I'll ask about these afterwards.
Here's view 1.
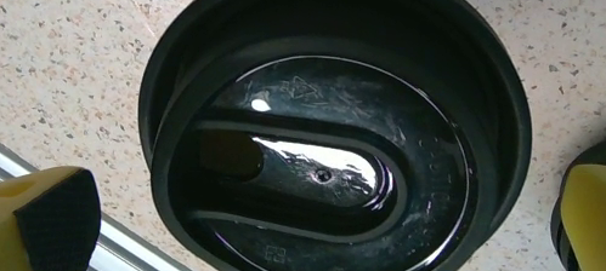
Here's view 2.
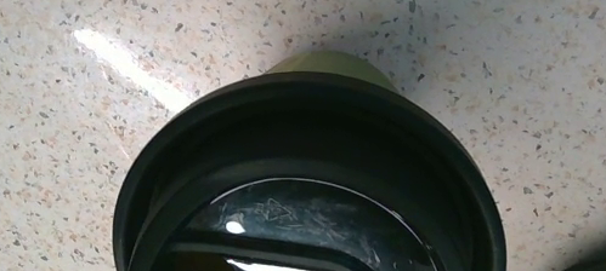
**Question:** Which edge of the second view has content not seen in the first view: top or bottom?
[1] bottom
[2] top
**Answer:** 2

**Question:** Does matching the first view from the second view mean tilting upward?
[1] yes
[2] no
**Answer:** 2

